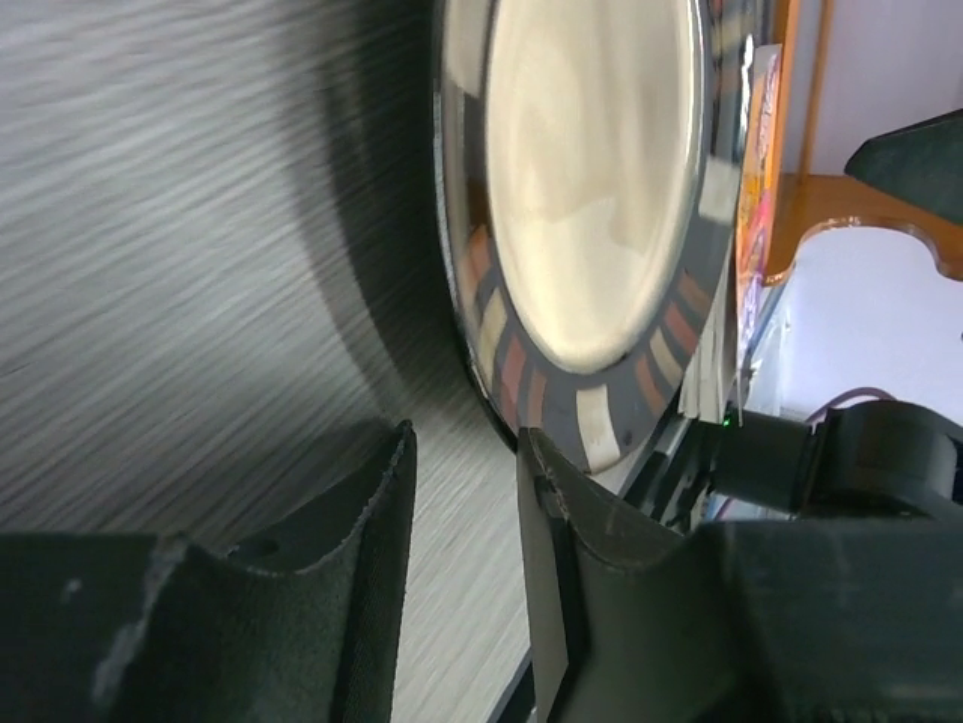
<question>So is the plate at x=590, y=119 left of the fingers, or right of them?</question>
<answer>right</answer>
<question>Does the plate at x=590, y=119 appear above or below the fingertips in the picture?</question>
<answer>above</answer>
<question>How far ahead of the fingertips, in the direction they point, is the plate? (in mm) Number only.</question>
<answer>98</answer>
